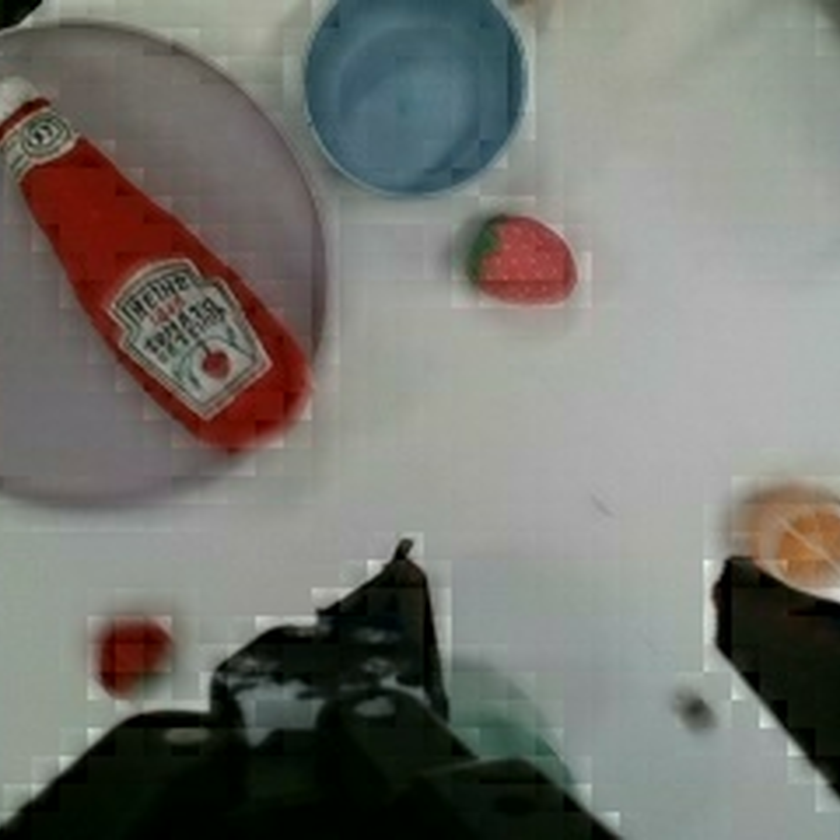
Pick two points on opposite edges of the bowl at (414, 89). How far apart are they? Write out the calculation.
Physical size ≈ 10.8 cm
Edges: (306, 98), (523, 98)
Apparent size = 523 - 306 = 217 px
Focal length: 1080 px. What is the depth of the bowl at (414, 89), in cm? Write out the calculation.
Depth = focal length · physical size / apparent size = 1080 · 10.8 / 217 = 53.8 cm
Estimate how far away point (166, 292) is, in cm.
48.4
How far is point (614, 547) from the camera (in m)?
0.559
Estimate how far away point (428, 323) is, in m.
0.556
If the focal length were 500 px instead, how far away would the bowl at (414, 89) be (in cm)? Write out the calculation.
Depth = focal length · physical size / apparent size = 500 · 10.8 / 217 = 24.9 cm
